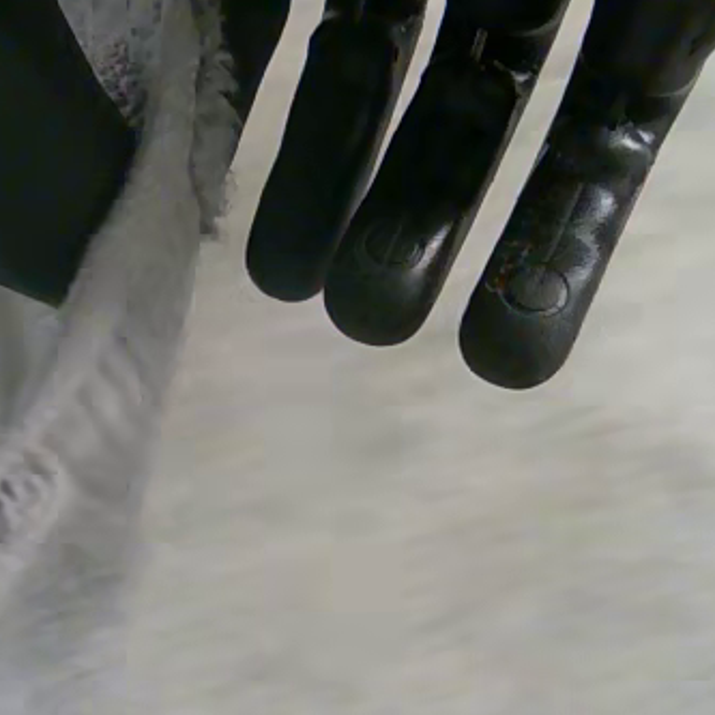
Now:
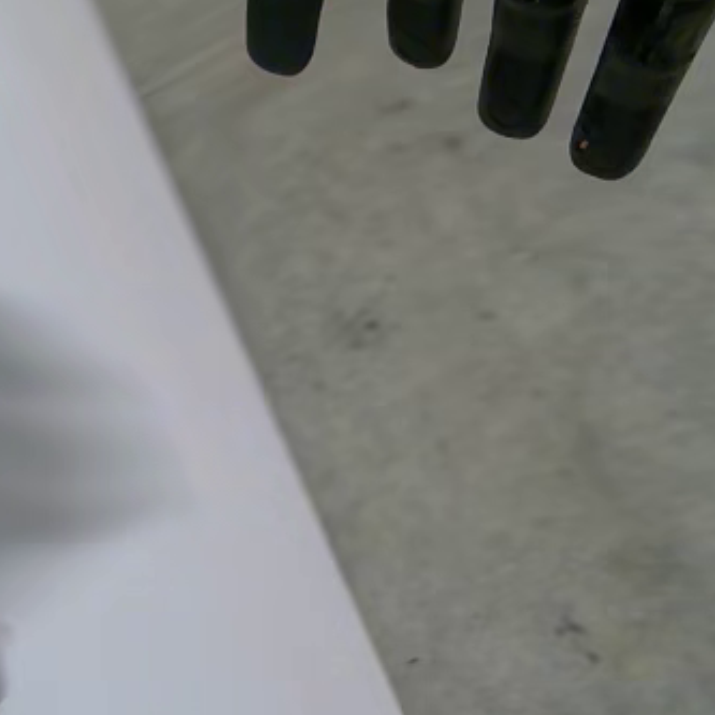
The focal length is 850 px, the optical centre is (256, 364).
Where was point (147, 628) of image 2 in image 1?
out of view
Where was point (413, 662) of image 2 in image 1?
out of view
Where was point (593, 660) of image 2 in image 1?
out of view
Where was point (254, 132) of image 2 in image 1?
out of view
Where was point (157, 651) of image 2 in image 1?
out of view
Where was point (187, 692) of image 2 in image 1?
out of view
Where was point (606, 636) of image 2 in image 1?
out of view
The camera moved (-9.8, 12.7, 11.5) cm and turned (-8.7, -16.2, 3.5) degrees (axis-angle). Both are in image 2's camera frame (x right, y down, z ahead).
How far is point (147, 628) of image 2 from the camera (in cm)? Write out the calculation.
Match in image 1: out of view, so can't triangulate
Depth by eye ≈ 35.7 cm
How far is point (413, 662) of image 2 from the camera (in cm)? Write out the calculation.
Match in image 1: out of view, so can't triangulate
Depth by eye ≈ 48.9 cm
